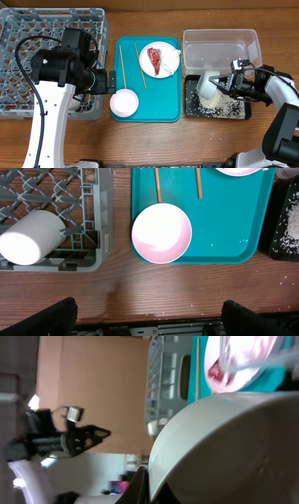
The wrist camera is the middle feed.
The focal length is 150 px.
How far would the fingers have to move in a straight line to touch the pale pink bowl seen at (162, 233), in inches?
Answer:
9.9 inches
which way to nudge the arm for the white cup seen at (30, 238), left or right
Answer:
left
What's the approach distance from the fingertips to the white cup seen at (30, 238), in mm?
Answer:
133 millimetres
